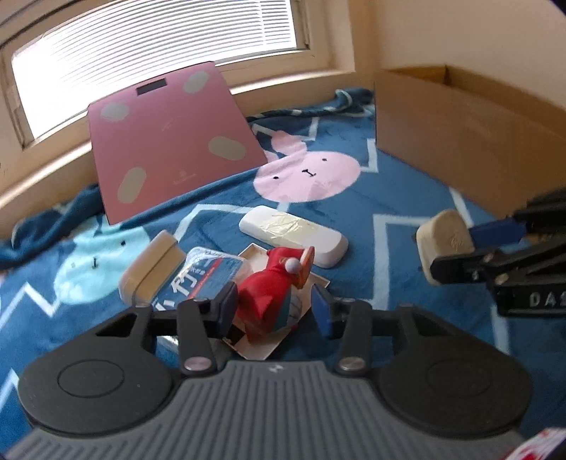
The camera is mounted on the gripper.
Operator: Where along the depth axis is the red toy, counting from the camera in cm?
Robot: 15.7 cm
